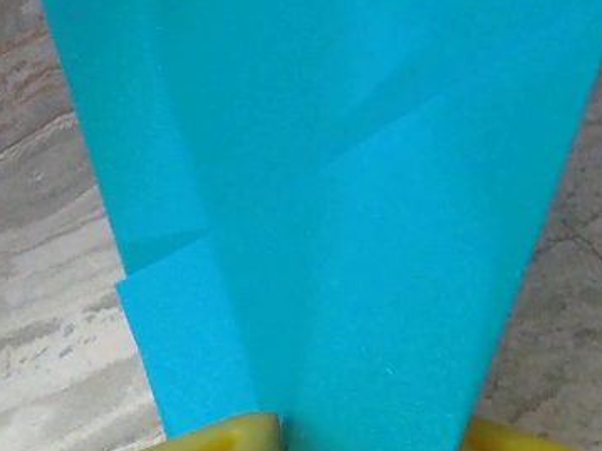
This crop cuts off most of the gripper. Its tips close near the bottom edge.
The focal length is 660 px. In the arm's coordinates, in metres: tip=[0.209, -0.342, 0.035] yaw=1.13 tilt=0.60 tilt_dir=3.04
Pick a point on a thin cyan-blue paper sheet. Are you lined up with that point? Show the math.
Thin cyan-blue paper sheet: pixel (332, 10)
Going straight down, the gripper lands at: (347, 448)
Offset right in the picture ≈ -0.002 m
Offset up in the picture ≈ 0.065 m
Picture right, in the arm's axes = (cos(yaw), sin(yaw)) = (cos(1.13), sin(1.13)) = (0.427, 0.904)
Picture up, in the arm's axes = (-sin(yaw), cos(yaw)) = (-0.904, 0.427)
Move = offset right · picture right + offset up · picture up = -0.002 · (0.427, 0.904) + 0.065 · (-0.904, 0.427) = (-0.060, 0.026) m
Goal = tip + move = (0.209, -0.342) + (-0.060, 0.026) = (0.149, -0.316) m
Length of the move = √((-0.060)² + 0.026²) = 0.065 m
Lined up (within 0.02 m)? 0.065 ≥ 0.02, so no
